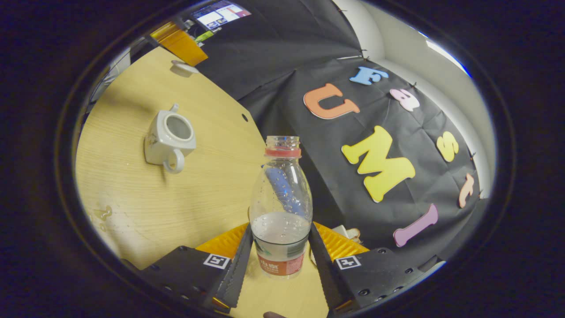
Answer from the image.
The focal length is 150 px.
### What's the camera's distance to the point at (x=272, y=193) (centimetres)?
12.1 centimetres.

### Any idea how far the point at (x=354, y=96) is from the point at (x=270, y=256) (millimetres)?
1013 millimetres.

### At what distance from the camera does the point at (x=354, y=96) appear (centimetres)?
73.2 centimetres.

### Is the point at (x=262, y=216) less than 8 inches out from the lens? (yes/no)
Yes.

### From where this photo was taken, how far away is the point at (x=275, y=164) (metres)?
0.124 metres.

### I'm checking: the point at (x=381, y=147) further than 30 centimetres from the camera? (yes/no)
Yes.

